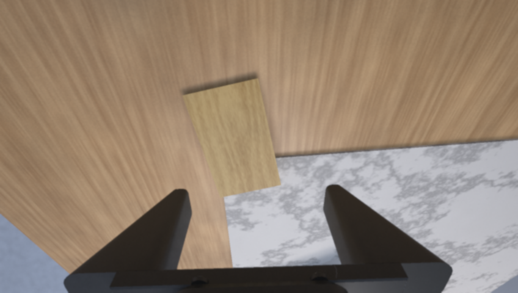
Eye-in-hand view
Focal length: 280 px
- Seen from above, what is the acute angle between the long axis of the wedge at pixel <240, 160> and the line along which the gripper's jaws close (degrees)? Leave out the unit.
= 80
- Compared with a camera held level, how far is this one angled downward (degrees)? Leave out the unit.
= 46
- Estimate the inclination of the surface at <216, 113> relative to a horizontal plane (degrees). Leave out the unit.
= 13
